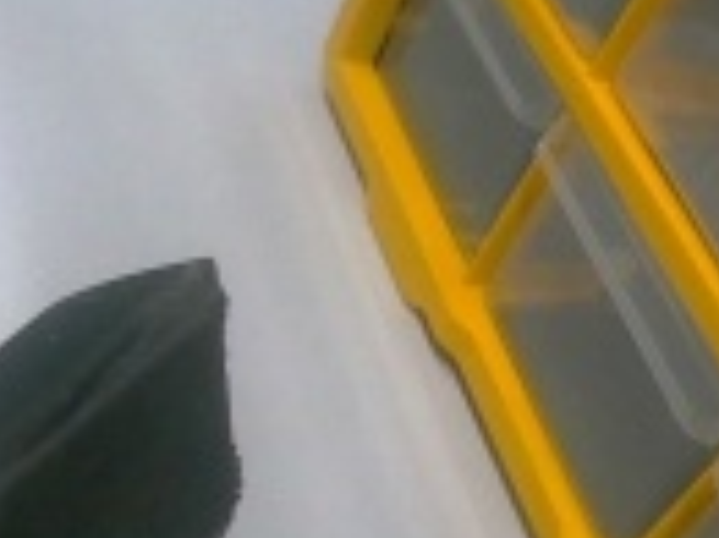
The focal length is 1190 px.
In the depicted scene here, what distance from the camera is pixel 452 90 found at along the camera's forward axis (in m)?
0.44

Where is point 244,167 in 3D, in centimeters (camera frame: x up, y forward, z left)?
(3.8, 46.0, 4.0)

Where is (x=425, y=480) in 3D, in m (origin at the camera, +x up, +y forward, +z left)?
(-0.067, 0.385, -0.022)

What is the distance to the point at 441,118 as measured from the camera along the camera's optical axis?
0.44 meters

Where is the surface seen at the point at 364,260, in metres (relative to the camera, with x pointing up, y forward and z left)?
(0.003, 0.446, -0.004)

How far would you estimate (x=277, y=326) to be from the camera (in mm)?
410

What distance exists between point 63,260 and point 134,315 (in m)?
0.32

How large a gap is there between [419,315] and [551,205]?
0.253ft

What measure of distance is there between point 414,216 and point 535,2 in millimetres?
94

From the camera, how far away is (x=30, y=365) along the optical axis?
3.24 inches

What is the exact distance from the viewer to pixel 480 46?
0.40 metres

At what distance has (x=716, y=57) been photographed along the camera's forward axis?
1.035ft

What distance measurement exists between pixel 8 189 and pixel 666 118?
213 millimetres

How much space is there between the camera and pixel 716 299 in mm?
306

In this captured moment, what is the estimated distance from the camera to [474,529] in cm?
37.7

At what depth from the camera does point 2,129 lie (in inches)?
16.99
